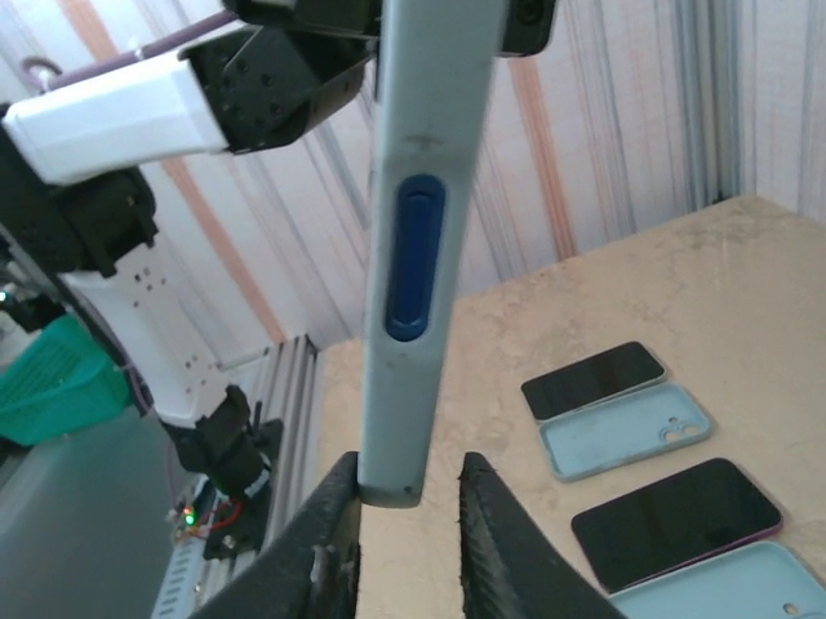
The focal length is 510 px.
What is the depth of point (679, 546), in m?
0.390
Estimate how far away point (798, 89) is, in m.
0.611
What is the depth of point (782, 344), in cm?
51.7
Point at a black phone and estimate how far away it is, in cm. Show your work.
Position in the image: (701, 512)
Edge pixels: (586, 554), (759, 490)
Apparent size = √((759 - 586)² + (554 - 490)²) = 184 px
Physical size ≈ 14.6 cm
Depth = focal length × physical size / apparent size = 510 × 14.6 / 184 = 40.5 cm
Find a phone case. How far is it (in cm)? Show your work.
Position in the image: (654, 419)
Edge pixels: (549, 454), (697, 407)
Apparent size = √((697 - 549)² + (454 - 407)²) = 155 px
Physical size ≈ 14.9 cm
Depth = focal length × physical size / apparent size = 510 × 14.9 / 155 = 49.0 cm
